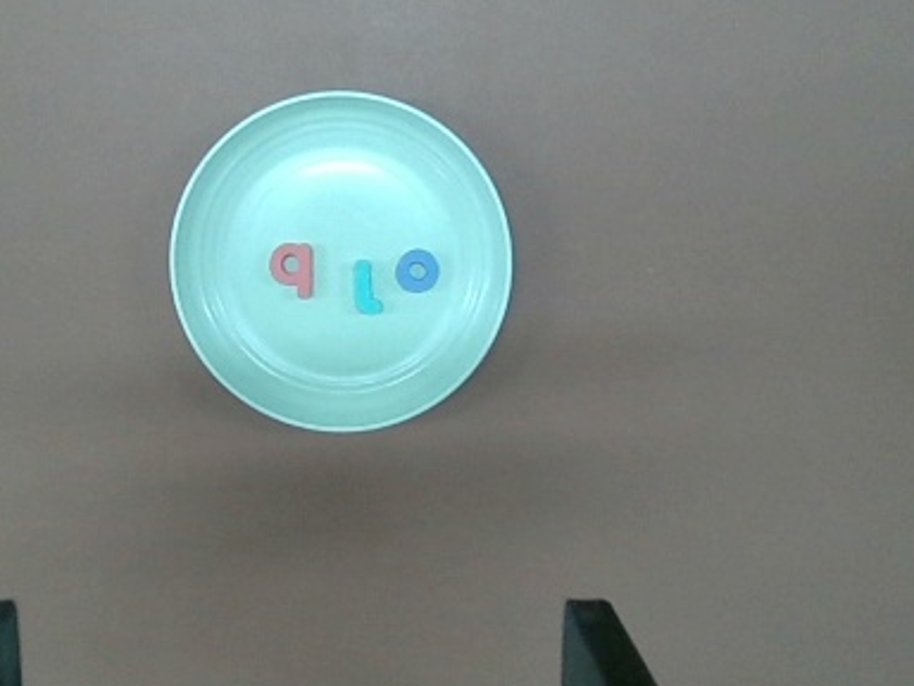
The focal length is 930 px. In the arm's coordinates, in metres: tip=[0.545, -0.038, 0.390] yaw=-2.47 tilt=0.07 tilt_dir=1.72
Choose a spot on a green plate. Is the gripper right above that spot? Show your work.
Green plate: pixel (341, 260)
Spot straight below the gripper: (359, 278)
Error right in the image ≈ -0.010 m
Error up in the image ≈ 0.011 m
Image right, in the arm's axes = (cos(yaw), sin(yaw)) = (cos(-2.47), sin(-2.47)) = (-0.783, -0.622)
Image up, in the arm's axes = (-sin(yaw), cos(yaw)) = (0.622, -0.783)
Move = error right * image right + error up * image up = -0.010 * (-0.783, -0.622) + 0.011 * (0.622, -0.783) = (0.015, -0.002) m
New position = tip + move = (0.545, -0.038) + (0.015, -0.002) = (0.560, -0.040) m
Length of the move = sqrt(0.015^2 + (-0.002)^2) = 0.015 m
Lined up (within 0.02 m)? 0.015 < 0.02, so yes
